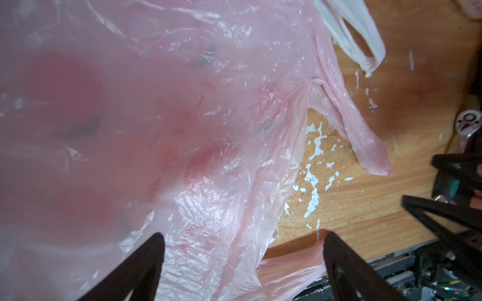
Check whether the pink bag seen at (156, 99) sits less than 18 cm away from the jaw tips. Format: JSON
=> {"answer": true}
